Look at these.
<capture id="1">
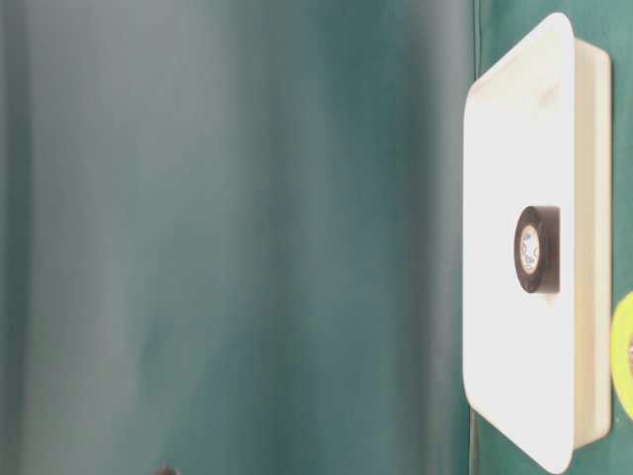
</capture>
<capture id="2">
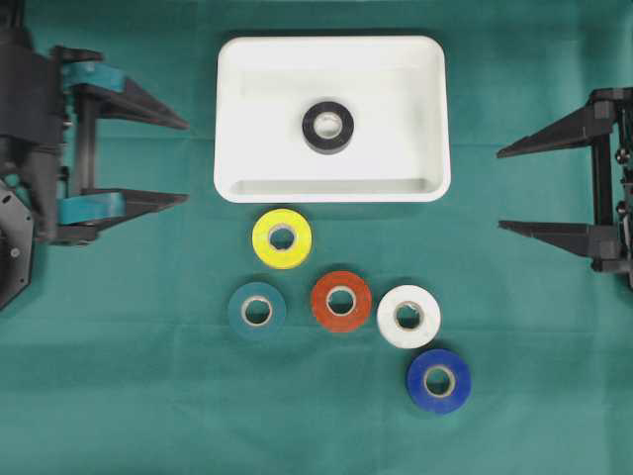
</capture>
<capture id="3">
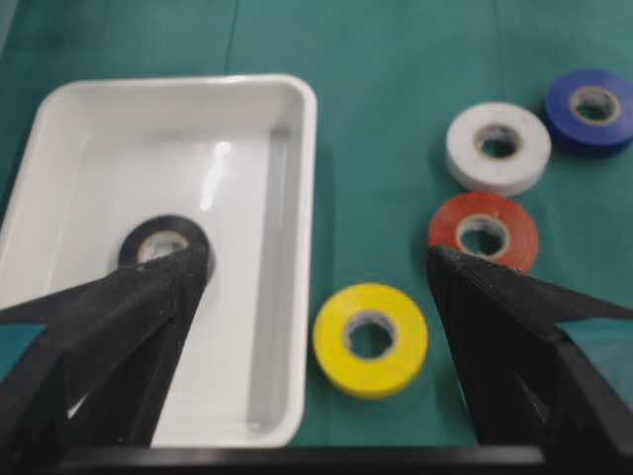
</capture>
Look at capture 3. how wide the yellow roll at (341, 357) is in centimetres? About 7.4 cm
